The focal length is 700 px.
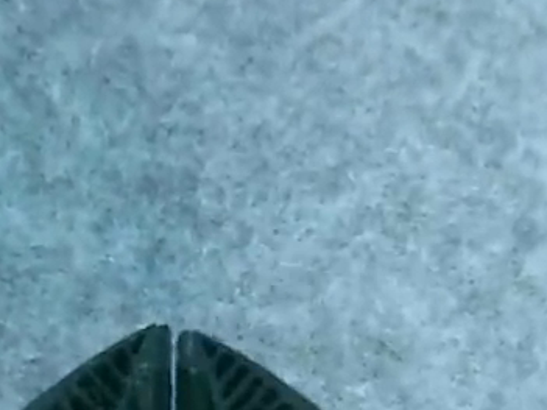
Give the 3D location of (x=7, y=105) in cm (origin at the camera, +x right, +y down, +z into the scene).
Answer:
(-5.0, -1.9, 13.0)

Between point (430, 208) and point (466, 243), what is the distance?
1.0 cm

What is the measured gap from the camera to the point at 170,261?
0.134m

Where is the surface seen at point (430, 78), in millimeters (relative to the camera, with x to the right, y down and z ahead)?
(30, -24, 139)

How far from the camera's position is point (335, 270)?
138mm

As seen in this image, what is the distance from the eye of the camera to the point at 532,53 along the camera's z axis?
0.140m

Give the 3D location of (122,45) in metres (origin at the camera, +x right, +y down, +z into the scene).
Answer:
(-0.029, -0.030, 0.132)

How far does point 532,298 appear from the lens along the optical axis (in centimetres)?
14.2

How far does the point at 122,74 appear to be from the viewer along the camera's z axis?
132 mm

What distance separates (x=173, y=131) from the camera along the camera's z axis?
0.134 metres

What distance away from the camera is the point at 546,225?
14.2cm

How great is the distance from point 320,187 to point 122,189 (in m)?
0.038

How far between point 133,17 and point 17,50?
0.022 metres

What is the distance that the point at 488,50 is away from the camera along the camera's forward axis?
140mm

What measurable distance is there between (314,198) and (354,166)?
10mm

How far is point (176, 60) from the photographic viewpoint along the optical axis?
0.133 metres

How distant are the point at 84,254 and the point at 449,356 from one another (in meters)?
0.074
